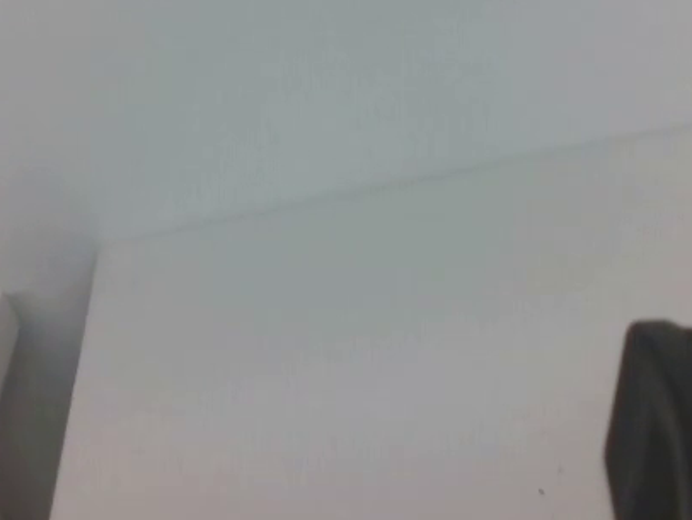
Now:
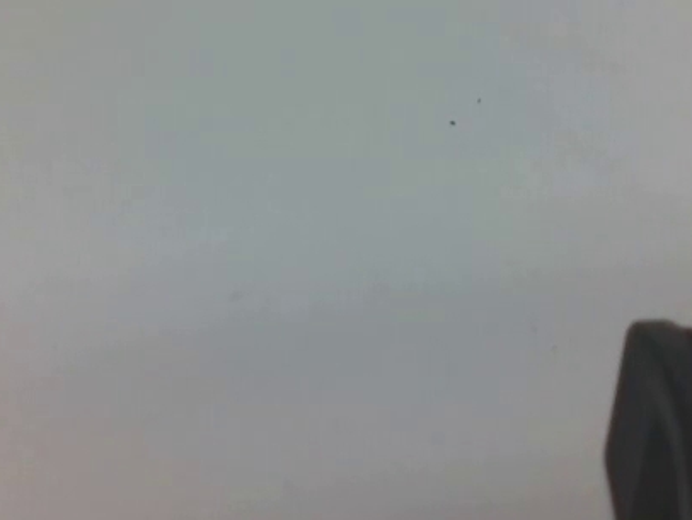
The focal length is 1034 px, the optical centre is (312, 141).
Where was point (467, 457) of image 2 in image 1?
out of view
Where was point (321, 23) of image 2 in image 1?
[430, 383]
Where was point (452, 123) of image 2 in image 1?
[552, 485]
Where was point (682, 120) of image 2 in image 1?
out of view
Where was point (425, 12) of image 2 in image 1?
[515, 374]
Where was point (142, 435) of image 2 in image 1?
out of view
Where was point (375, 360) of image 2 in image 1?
out of view
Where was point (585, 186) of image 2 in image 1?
out of view
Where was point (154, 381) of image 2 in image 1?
out of view
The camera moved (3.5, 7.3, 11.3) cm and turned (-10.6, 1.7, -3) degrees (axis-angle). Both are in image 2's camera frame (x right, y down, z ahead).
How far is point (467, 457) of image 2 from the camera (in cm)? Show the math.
Same point in image 1: out of view, so can't triangulate
Depth by eye ≈ 25.6 cm
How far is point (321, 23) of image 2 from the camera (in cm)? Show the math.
Same point in image 1: (430, 383)
Lens distortion: small
With the camera's turn undone = (430, 383) rotated by (10.6, -1.7, 3) degrees = (389, 192)
Parallax in y = 192 - 23 = 169 px
Pixels from centre = 192 - 141 = 51 px
Depth = (focal length × move down - pixels from centre × move ahead) / parallax = (1034 × 7.3 - 51 × 11.3) / 169 = (7548.2 - 576.3) / 169 = 6971.9 / 169 = 41.3 cm
